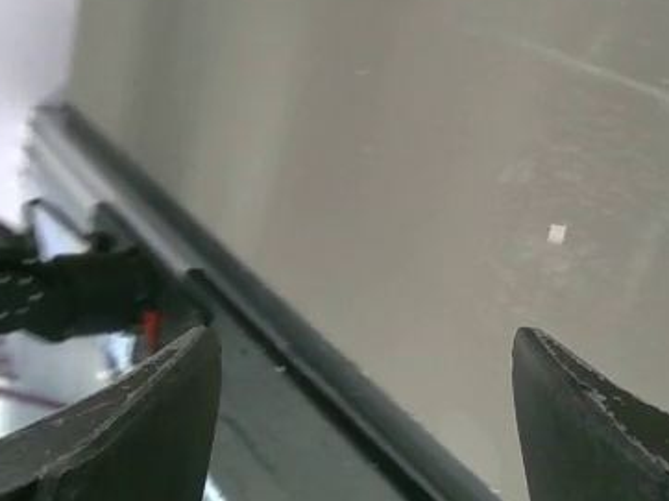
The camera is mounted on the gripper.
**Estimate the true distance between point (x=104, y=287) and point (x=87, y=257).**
0.028 m

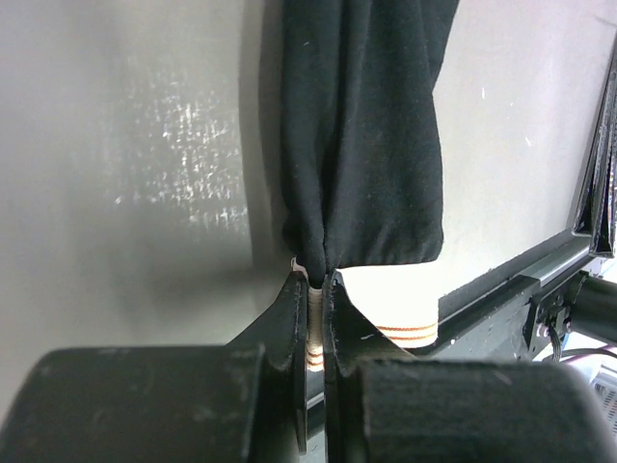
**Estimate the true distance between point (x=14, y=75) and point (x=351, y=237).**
0.110 m

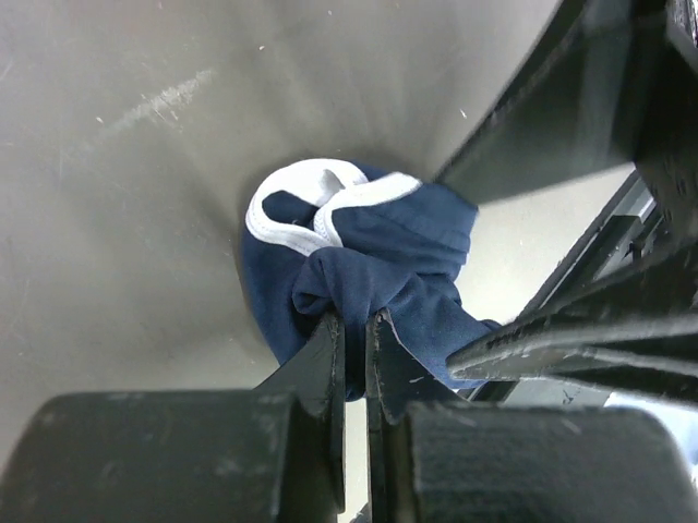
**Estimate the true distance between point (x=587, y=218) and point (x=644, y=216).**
0.089 m

